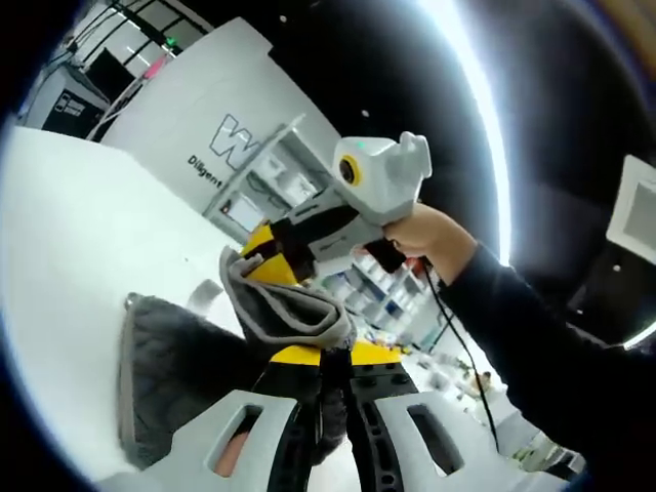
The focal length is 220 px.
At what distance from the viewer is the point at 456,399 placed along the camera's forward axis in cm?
83.3

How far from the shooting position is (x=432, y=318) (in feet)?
17.73

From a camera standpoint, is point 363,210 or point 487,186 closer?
point 363,210

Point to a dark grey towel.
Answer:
(185, 359)

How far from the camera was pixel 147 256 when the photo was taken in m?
0.25

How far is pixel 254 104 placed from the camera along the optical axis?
2513 mm

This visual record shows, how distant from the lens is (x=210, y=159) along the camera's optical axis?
242.9 cm

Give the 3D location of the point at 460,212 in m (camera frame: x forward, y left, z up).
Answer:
(3.467, -2.369, 0.600)

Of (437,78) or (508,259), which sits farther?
(508,259)

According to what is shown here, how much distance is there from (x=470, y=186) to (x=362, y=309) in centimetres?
298.2

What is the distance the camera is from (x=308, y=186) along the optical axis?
2.62 m

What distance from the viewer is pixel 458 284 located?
0.23m

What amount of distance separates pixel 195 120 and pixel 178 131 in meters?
0.27

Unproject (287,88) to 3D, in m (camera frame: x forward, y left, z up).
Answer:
(2.653, 0.678, 2.399)

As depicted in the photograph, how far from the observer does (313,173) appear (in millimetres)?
3004

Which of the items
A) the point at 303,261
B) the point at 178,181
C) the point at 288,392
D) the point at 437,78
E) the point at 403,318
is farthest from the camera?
the point at 403,318

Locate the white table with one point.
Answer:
(72, 235)

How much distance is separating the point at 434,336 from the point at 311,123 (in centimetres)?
339.2

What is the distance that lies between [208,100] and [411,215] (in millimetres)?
3275
